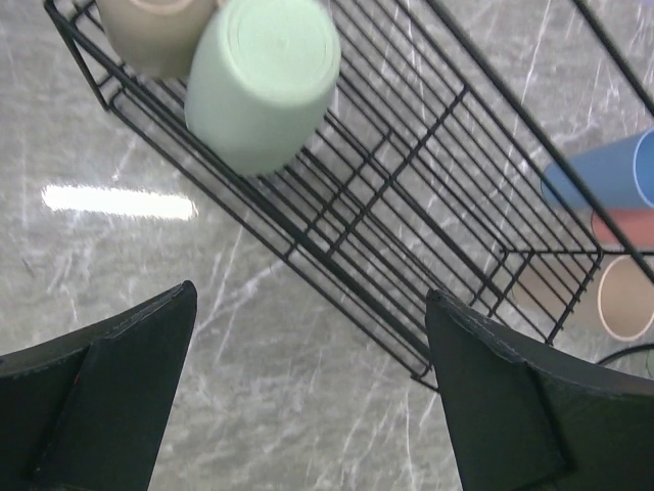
Suppose someone rolled the pale-green cup near (267, 60) directly at the beige cup near (616, 302). Would it head toward the right or left of the photo? right
Starting at the pale-green cup near (267, 60) and applying the offset to the beige cup near (616, 302) twice, on which side of the beige cup near (616, 302) do you land, right or left? right
Would it be correct to say the pale-green cup near (267, 60) sits farther from the lens than the beige cup near (616, 302)? no
